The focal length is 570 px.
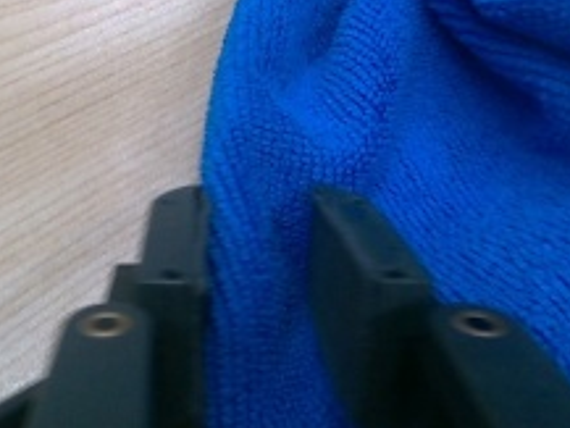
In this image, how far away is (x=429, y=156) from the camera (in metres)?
0.11

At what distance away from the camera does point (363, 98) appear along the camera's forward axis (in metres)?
0.11

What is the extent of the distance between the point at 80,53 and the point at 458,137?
0.288 feet

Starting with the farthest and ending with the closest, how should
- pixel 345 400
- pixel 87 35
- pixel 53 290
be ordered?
pixel 87 35 > pixel 53 290 > pixel 345 400

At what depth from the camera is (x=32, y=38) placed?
0.434ft

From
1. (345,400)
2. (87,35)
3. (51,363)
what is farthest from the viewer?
(87,35)

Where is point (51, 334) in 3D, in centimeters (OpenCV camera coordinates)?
(-4.4, 2.3, 10.2)

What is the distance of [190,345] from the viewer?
0.237 feet

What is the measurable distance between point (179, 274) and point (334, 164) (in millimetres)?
40

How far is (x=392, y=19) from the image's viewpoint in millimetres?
125

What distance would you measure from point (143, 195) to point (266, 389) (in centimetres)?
5.2

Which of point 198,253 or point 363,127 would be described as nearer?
point 198,253

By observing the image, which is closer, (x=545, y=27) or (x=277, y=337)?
(x=277, y=337)

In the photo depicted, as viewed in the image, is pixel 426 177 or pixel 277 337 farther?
pixel 426 177

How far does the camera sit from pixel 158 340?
0.234 ft

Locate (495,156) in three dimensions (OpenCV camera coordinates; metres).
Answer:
(0.040, -0.011, 0.116)

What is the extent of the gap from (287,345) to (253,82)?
1.87 inches

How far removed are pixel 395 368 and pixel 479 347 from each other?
0.042ft

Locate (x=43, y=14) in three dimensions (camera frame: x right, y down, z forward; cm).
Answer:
(-6.1, -5.1, 13.6)

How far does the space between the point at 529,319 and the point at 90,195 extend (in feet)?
0.28

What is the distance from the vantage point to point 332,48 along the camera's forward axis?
12.2 cm

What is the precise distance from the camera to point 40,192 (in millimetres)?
114

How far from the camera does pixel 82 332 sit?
6.4cm
